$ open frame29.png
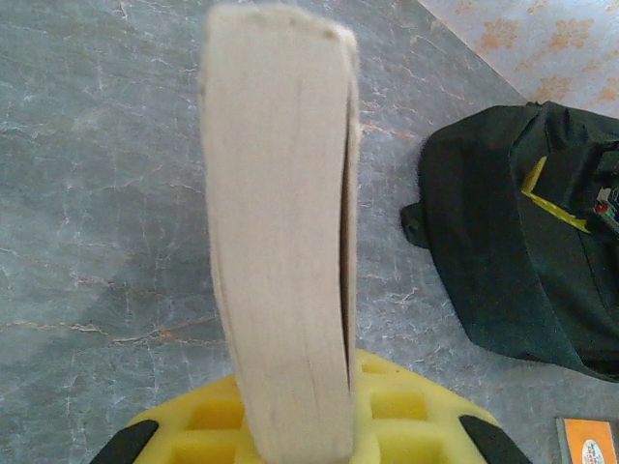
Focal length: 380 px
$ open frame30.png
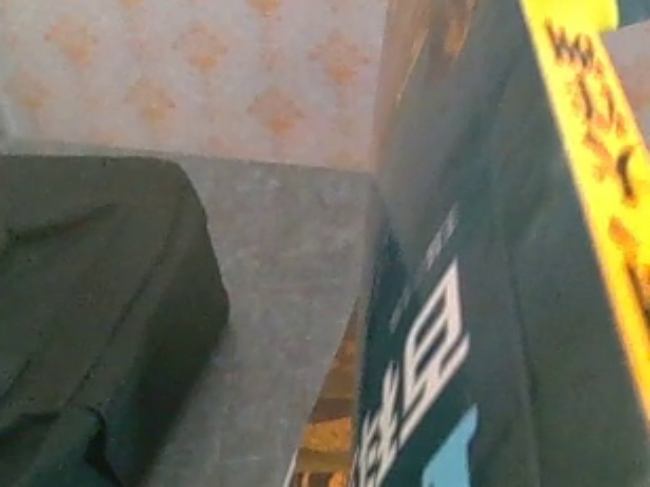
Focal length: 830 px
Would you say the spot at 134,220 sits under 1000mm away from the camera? yes
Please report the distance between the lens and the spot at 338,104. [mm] I'd estimate 830mm.
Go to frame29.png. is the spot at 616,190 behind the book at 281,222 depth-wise yes
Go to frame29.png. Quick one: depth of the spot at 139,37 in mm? That's 280mm.
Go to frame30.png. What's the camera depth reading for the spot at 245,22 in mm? Looks like 816mm.
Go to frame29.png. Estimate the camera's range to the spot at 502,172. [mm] Estimated at 324mm.
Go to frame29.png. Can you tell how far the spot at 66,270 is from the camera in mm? Roughly 214mm.
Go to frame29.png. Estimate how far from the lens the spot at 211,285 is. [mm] 257mm.
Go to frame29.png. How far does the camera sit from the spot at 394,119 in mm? 419mm from the camera.
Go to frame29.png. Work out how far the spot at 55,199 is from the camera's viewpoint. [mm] I'd say 221mm.
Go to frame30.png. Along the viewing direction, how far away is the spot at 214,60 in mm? Maybe 849mm.
